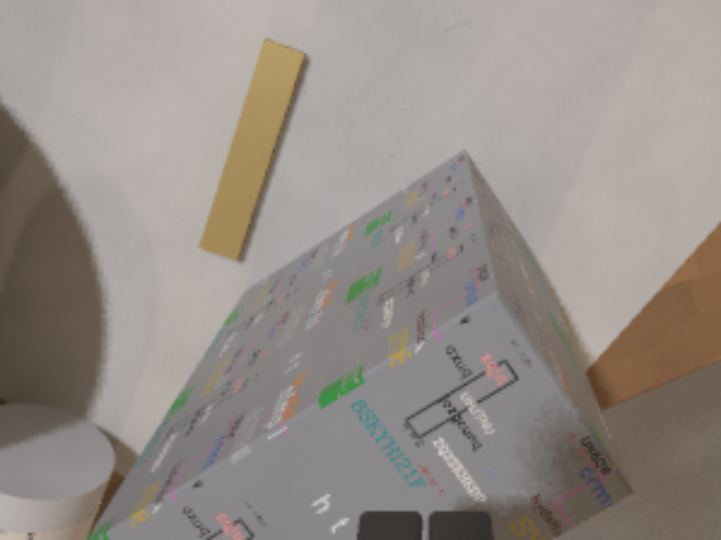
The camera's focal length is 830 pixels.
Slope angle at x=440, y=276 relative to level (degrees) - 90°
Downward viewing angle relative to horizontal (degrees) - 71°
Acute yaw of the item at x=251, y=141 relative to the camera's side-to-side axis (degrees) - 71°
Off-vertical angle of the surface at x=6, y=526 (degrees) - 78°
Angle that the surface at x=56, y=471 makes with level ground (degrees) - 90°
